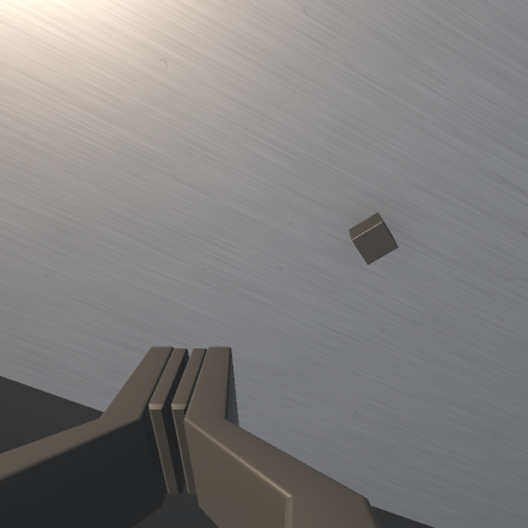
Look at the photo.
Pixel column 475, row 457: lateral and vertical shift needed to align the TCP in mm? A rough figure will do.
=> 166 right and 246 down
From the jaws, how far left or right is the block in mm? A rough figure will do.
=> 60 right
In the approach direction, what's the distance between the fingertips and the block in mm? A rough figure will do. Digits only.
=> 179
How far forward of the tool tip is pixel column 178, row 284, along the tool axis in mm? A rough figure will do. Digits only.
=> 197
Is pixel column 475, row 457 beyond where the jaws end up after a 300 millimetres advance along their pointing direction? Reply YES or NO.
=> NO
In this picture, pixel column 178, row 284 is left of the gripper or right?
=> left
